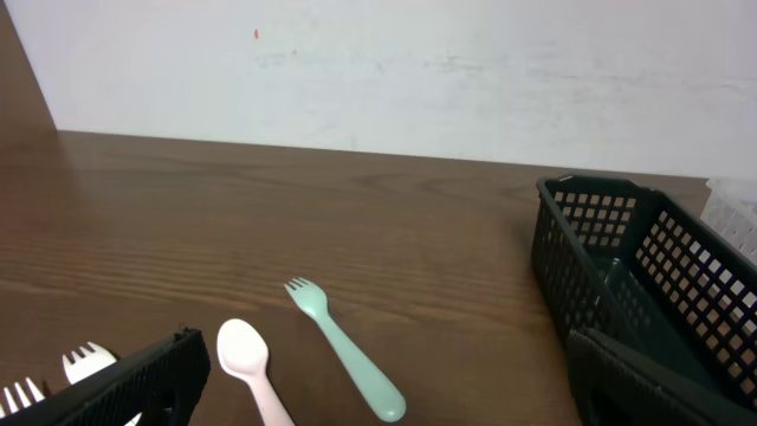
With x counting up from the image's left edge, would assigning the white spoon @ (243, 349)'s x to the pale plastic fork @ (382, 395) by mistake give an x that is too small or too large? too small
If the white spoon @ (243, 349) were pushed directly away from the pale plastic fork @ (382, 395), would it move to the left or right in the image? left
